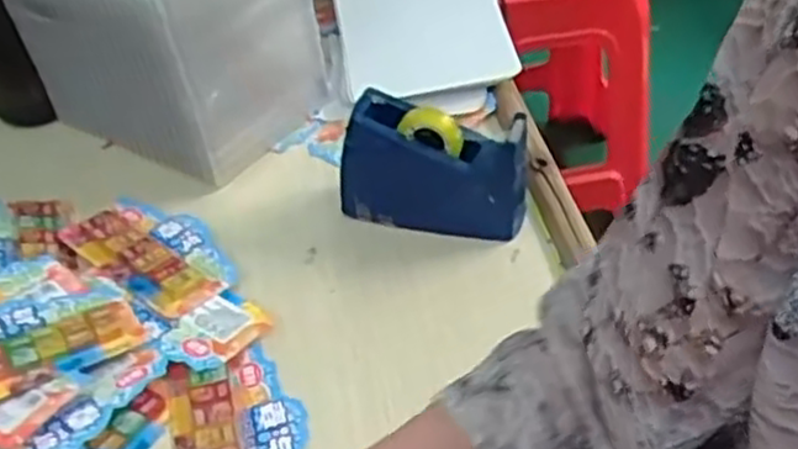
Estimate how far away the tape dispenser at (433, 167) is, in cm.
63.5
